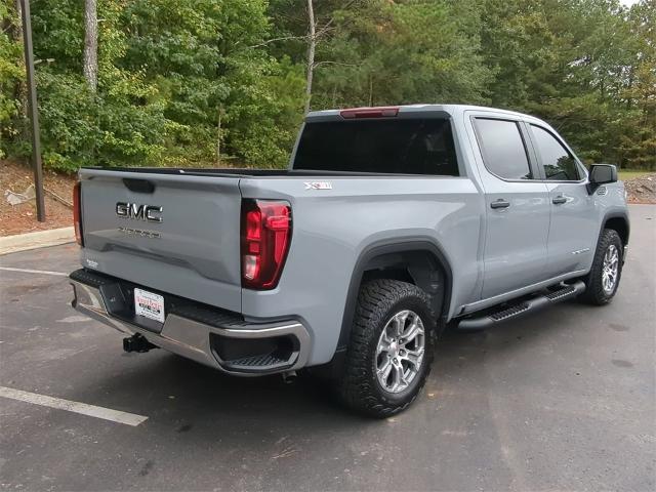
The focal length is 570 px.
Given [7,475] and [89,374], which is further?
[89,374]

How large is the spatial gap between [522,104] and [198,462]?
126ft

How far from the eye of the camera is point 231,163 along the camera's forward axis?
19.9m

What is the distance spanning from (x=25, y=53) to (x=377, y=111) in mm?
8588

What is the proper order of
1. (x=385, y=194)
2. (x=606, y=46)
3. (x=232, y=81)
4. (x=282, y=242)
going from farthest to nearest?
1. (x=606, y=46)
2. (x=232, y=81)
3. (x=385, y=194)
4. (x=282, y=242)

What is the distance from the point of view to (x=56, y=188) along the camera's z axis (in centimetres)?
1224

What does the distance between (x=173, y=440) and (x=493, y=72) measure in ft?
107

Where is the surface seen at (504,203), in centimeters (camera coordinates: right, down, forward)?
(128, -31, 414)

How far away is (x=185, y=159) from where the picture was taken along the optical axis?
54.4 ft

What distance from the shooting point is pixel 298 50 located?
23.5 m

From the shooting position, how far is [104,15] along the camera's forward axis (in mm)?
12859

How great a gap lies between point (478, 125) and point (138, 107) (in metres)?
11.1

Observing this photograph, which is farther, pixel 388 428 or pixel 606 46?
pixel 606 46

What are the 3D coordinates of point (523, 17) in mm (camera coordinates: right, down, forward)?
(12730, -14868, 37312)

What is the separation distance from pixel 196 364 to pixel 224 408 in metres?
0.80

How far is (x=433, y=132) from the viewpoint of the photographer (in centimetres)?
407

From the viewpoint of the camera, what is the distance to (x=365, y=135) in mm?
4465

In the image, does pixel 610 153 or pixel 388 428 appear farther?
pixel 610 153

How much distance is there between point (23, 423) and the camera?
11.0 ft

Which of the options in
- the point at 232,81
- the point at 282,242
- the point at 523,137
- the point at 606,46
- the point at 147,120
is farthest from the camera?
the point at 606,46

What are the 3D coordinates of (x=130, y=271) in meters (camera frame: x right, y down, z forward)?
(-1.15, 0.15, 3.33)

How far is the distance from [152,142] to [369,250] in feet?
37.5

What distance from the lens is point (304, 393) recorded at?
151 inches
